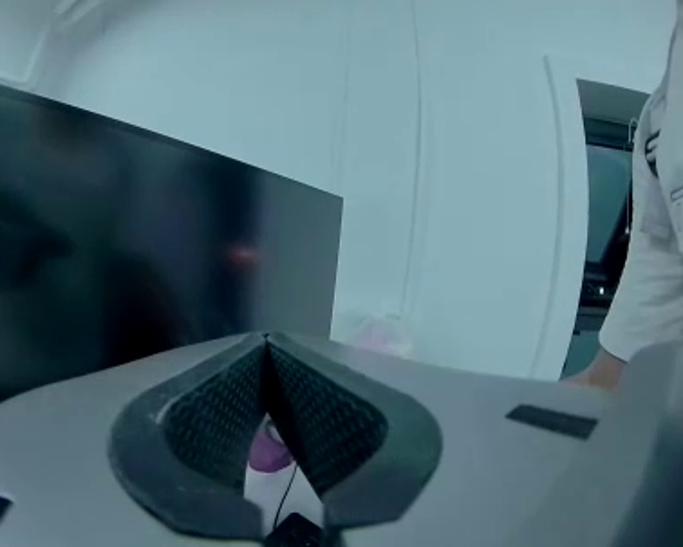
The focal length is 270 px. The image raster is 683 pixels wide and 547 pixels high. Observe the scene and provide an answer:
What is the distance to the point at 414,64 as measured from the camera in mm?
886

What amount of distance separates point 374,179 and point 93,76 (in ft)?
8.716

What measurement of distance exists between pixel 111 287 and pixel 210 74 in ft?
4.981

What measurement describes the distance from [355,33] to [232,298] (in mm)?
1234

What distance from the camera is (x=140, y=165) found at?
0.528ft

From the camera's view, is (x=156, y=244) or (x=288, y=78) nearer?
(x=156, y=244)

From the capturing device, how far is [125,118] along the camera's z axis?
4.199ft

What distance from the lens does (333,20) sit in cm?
91.6

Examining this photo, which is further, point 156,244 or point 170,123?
point 170,123

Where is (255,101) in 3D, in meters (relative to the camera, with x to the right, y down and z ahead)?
(-0.376, -0.799, 1.061)

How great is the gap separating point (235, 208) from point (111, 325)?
0.553ft

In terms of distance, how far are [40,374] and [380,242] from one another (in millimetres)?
988

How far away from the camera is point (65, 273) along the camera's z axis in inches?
5.11

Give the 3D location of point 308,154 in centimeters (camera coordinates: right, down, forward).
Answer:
(-12.3, -48.5, 104.4)

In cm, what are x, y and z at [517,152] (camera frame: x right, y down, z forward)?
(63.7, -37.8, 86.1)

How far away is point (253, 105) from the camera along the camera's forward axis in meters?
1.068

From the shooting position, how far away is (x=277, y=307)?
38.3 centimetres

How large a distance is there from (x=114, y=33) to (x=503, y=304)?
3.315 meters

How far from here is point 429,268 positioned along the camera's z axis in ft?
3.268

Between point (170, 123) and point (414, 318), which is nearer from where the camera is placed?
point (414, 318)

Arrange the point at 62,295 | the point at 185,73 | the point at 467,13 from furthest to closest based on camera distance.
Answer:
the point at 185,73, the point at 467,13, the point at 62,295

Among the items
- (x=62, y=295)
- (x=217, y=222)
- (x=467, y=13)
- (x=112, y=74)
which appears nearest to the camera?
(x=62, y=295)

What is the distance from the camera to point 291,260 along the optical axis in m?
0.398
